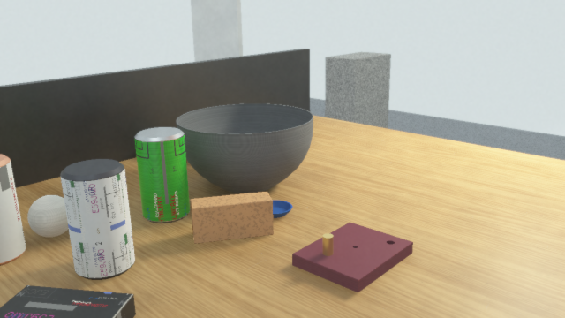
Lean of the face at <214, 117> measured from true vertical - 4 deg
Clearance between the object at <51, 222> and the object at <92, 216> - 71 mm
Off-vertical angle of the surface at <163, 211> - 0 deg
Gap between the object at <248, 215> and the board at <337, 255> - 71 mm
